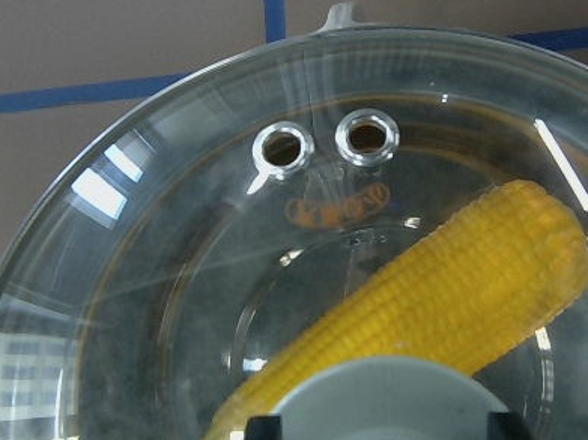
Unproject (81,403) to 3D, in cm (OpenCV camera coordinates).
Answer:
(-7.4, 6.4, 25.0)

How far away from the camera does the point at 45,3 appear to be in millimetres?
355

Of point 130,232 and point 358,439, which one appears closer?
point 358,439

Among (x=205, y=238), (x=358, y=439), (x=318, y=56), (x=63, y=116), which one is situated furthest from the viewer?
(x=63, y=116)

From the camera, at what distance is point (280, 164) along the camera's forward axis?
26.2 cm

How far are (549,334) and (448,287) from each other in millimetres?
46

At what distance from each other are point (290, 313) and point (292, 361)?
0.045 meters

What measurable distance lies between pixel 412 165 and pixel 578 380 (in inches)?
3.95

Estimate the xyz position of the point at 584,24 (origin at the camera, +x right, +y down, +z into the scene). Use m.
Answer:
(0.138, -0.093, 0.320)

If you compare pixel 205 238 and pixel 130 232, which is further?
pixel 205 238

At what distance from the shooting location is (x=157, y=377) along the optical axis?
0.898ft

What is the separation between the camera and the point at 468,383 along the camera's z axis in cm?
16.0

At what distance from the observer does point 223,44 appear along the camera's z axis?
0.343 meters

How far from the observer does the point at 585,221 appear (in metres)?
0.231

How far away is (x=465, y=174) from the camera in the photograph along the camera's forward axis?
0.262 metres

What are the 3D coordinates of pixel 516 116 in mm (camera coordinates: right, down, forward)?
(76, -35, 231)

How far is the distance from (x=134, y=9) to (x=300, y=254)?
156 mm

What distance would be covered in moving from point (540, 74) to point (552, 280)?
0.237 ft

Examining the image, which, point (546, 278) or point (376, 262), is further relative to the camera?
point (376, 262)

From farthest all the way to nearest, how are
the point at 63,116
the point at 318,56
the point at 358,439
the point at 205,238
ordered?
the point at 63,116 > the point at 205,238 > the point at 318,56 > the point at 358,439

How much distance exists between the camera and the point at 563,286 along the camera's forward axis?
0.779 feet

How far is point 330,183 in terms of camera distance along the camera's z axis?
0.897 ft

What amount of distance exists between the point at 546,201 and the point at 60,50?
24.9 cm
